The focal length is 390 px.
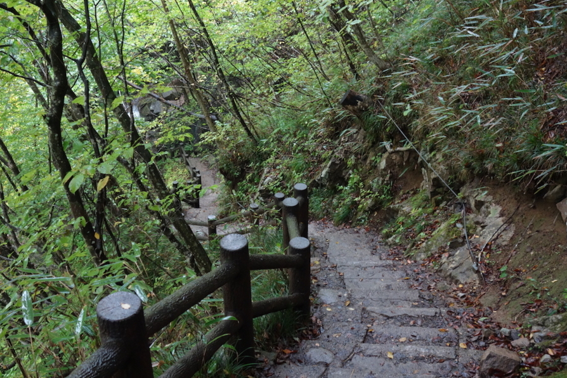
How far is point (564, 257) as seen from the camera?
357 cm

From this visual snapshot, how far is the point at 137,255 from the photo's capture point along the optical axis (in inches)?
119

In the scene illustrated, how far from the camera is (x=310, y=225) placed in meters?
8.07

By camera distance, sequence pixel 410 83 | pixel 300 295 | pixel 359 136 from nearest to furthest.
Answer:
pixel 300 295 < pixel 410 83 < pixel 359 136

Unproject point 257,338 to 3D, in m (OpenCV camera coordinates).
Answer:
(-0.23, 1.29, 3.38)

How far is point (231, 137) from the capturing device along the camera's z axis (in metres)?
12.3

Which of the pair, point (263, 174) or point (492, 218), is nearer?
point (492, 218)

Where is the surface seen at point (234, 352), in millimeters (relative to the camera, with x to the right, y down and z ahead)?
(-360, 1215, 2887)

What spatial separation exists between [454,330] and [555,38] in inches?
131

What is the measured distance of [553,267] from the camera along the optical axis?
11.8 ft

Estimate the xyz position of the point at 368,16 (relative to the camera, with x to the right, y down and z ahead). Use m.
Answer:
(1.82, -3.73, 8.38)

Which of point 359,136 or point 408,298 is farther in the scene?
point 359,136

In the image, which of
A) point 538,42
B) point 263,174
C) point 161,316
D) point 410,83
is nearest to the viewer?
point 161,316

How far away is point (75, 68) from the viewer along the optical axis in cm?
601

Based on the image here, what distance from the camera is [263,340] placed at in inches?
133

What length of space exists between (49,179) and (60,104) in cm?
64

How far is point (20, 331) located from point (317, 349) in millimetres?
2352

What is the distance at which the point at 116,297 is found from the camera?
1.79 m

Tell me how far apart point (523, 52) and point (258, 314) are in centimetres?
416

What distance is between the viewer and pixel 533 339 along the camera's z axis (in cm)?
311

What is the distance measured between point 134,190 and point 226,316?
2.42 metres

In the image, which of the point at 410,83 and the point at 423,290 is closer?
the point at 423,290

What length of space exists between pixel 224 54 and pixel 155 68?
114 inches
